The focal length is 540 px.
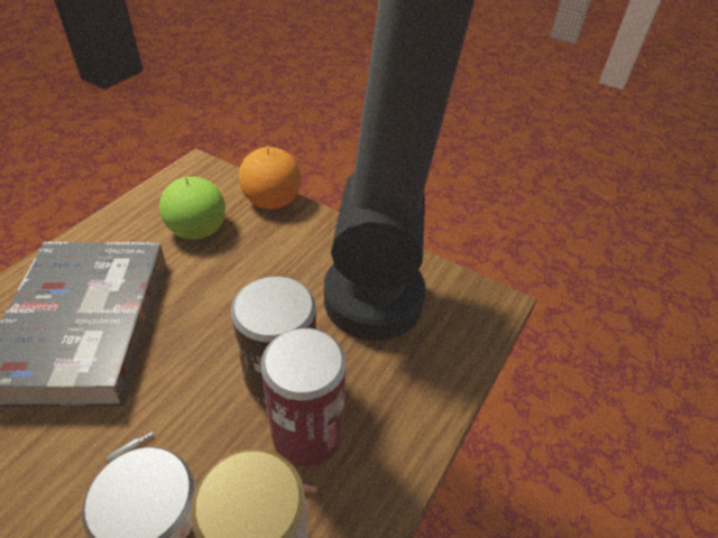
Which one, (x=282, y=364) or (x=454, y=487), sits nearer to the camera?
(x=282, y=364)

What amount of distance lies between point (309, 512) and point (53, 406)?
26.6 cm

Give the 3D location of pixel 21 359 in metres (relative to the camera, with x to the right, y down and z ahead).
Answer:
(-0.317, 0.085, 0.508)

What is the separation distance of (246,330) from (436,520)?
2.842 feet

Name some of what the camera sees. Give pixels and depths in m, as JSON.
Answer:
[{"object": "can", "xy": [305, 395], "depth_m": 0.399}, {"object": "book", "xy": [79, 324], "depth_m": 0.540}]

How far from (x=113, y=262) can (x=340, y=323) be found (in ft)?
0.858

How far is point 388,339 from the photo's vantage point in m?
0.582

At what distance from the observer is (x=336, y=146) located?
6.856ft

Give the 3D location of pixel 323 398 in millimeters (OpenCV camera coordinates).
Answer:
(-27, 97, 406)

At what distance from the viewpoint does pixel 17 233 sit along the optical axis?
1.676 metres

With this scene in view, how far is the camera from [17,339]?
524 mm

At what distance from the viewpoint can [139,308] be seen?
559 millimetres

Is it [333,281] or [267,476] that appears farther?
[333,281]

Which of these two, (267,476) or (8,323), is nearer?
(267,476)

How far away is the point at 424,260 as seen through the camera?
2.215 ft

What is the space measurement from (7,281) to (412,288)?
464mm

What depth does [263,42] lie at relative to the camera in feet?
8.908

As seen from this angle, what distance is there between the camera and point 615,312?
1556mm
